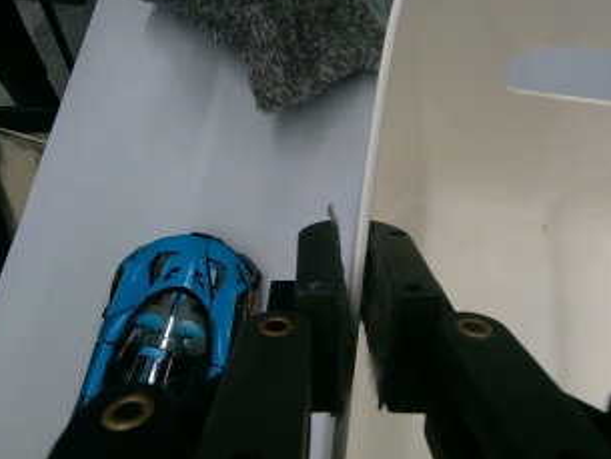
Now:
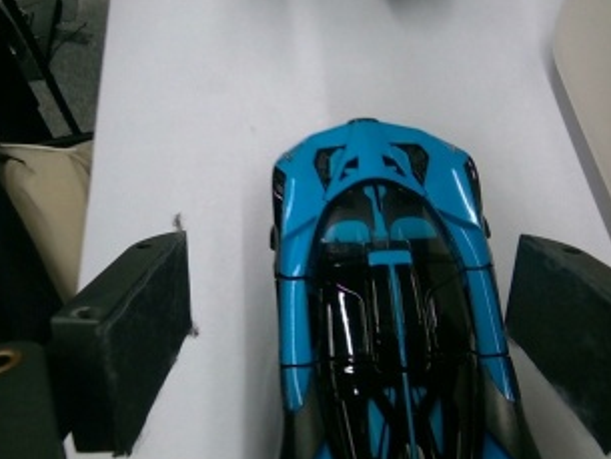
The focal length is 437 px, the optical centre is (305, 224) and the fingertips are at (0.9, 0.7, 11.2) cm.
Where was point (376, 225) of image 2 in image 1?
[169, 322]
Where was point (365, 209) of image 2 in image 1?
[167, 308]
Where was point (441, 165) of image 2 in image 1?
[228, 288]
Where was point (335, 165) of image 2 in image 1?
[167, 267]
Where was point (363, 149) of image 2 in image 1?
[187, 260]
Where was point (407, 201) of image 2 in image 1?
[196, 309]
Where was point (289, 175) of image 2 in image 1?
[126, 271]
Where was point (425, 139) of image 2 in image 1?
[232, 261]
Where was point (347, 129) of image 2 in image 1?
[187, 239]
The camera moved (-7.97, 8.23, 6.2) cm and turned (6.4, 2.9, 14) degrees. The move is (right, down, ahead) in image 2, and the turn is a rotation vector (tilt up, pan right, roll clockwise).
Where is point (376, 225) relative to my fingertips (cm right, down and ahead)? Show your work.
In image 1: (169, 322)
Lens distortion: small
Corrected for the turn = (169, 322) rotated by (-6.4, -2.9, -14) degrees = (175, 411)
Shift in x = 175 - 376 = -201 px
Pixels from centre = 175 - 305 = -130 px
Depth = (focal length * move right - pixels from centre * move ahead) / shift = (437 * (-7.97) - (-130) * 6.2) / (-201) = (-3482.89 - (-806)) / (-201) = -2676.89 / (-201) = 13.3 cm
Right of the camera = (x - centre x) * depth / focal length = (376 - 305) * 13.3 / 437 = 2.2 cm
Down from the camera = (y - centre y) * depth / focal length = (225 - 224) * 13.3 / 437 = 0.0 cm
Offset = (right, down, depth) - fingertips = (2.2, 0.0, 13.3) - (0.9, 0.7, 11.2) = (1.3, -0.7, 2.1) cm
Between the fingers? no
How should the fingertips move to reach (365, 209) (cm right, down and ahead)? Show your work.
In image 1: (167, 308)
Lens distortion: small
Corrected for the turn = (167, 308) rotated by (-6.4, -2.9, -14) degrees = (169, 397)
Shift in x = 169 - 365 = -196 px
Pixels from centre = 169 - 305 = -136 px
Depth = (focal length * move right - pixels from centre * move ahead) / shift = (437 * (-7.97) - (-136) * 6.2) / (-196) = (-3482.89 - (-843.2)) / (-196) = -2639.69 / (-196) = 13.5 cm
Right of the camera = (x - centre x) * depth / focal length = (365 - 305) * 13.5 / 437 = 1.9 cm
Down from the camera = (y - centre y) * depth / focal length = (209 - 224) * 13.5 / 437 = -0.5 cm
Offset = (right, down, depth) - fingertips = (1.9, -0.5, 13.5) - (0.9, 0.7, 11.2) = (1.0, -1.2, 2.3) cm
Between the fingers? no
